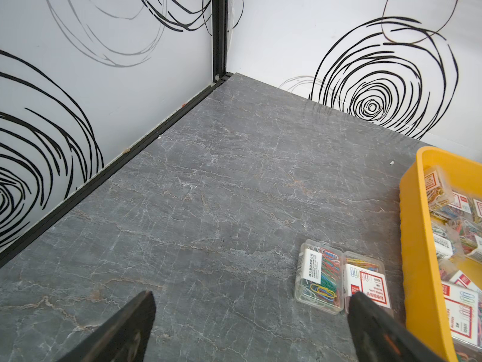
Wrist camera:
hand lateral shift for the shallow yellow plastic tray located at x=431, y=314: 16.9 cm right
the shallow yellow plastic tray located at x=431, y=314 camera depth: 19.0 cm
tool-frame up/down offset to the shallow yellow plastic tray located at x=431, y=314: 10.1 cm down
